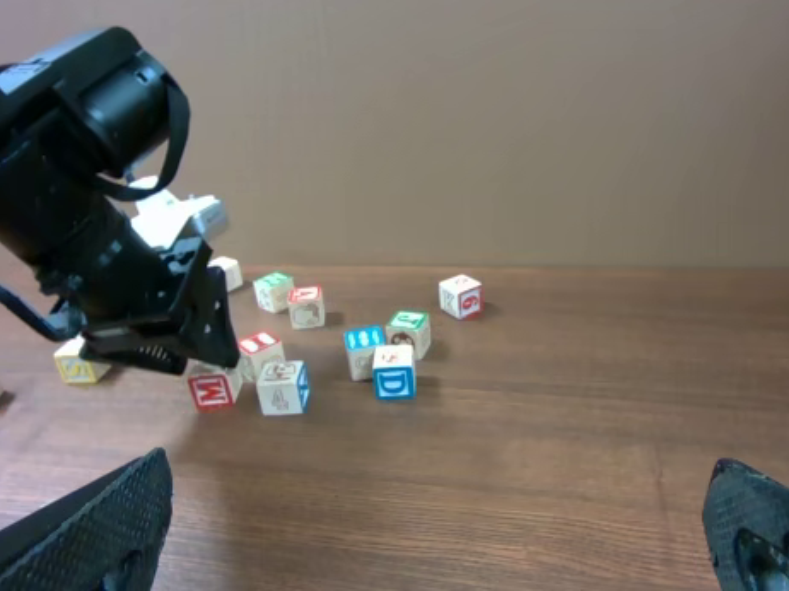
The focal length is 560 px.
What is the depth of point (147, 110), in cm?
30.3
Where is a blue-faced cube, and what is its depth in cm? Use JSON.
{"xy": [393, 361], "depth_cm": 40.9}
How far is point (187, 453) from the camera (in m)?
0.377
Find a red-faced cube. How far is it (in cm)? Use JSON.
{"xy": [461, 289], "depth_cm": 51.2}
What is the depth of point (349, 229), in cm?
64.8
